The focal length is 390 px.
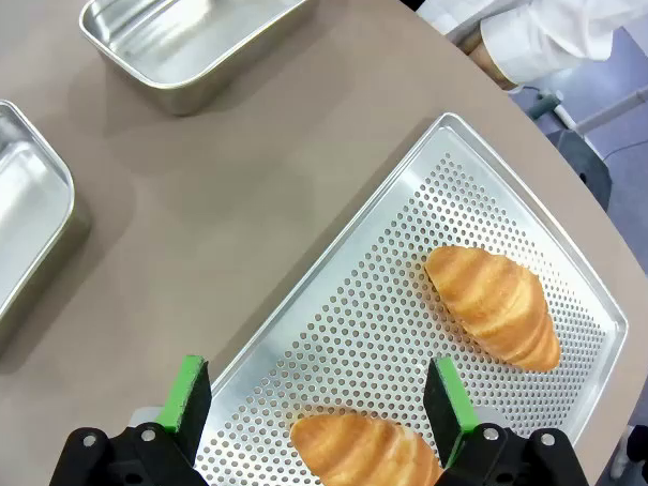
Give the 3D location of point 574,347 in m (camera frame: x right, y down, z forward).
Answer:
(0.241, 0.099, 0.311)

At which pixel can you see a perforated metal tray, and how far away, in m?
(351, 298), 0.272 m

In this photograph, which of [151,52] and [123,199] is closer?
[123,199]

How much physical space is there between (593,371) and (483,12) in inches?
16.48

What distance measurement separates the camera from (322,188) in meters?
0.282

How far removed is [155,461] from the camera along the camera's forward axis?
0.077 meters

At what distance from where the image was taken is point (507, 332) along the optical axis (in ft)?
0.817

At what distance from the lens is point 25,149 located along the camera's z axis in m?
0.231

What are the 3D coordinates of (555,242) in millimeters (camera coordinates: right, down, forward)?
(217, -2, 322)

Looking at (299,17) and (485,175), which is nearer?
(299,17)

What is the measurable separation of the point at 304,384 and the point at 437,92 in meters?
0.267

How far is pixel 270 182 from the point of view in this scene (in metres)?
0.275

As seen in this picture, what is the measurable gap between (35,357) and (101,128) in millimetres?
176

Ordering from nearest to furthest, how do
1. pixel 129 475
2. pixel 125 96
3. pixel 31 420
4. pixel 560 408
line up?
pixel 129 475, pixel 31 420, pixel 125 96, pixel 560 408

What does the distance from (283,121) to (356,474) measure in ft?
0.825

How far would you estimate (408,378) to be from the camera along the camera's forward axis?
0.890 feet

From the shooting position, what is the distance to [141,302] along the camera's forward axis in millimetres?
242

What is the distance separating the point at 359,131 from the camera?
0.297m

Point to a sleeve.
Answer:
(533, 35)
